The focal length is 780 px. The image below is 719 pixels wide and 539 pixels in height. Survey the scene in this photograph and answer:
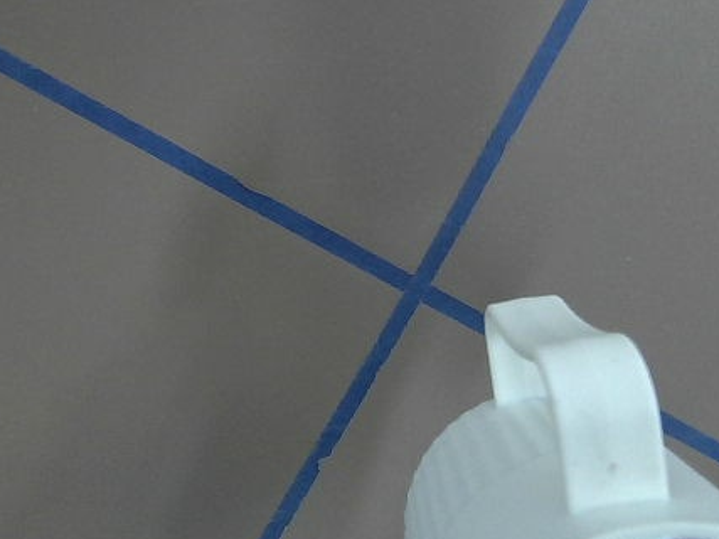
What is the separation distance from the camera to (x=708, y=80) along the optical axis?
37.1cm

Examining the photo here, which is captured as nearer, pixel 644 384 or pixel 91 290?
pixel 644 384

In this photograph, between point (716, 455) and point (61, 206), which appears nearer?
point (61, 206)

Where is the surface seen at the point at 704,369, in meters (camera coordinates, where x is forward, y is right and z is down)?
(0.398, 0.177, 0.051)

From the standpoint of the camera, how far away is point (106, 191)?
1.225 ft

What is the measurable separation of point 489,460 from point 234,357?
0.24m

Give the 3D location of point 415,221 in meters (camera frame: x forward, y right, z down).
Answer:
(0.380, 0.027, -0.023)

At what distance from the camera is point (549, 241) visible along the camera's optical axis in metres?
0.38

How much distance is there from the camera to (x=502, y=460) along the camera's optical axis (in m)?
0.17

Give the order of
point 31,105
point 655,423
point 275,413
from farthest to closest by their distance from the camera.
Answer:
point 275,413, point 31,105, point 655,423

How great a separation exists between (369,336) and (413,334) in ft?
0.07

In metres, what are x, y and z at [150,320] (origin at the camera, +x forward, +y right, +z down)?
(0.385, -0.102, 0.025)

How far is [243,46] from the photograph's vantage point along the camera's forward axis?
0.36 metres

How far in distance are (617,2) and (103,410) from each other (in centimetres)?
31.6

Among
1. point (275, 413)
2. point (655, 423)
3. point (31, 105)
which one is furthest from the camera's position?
point (275, 413)

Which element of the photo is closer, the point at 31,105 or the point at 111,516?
the point at 31,105

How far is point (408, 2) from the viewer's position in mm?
362

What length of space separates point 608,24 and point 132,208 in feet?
0.79

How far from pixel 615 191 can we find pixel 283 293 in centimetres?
17.0

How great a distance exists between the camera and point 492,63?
367 mm

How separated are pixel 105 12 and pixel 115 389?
0.588 feet

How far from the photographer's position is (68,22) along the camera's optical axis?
0.36 m

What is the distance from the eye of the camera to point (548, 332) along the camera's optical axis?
0.17 m
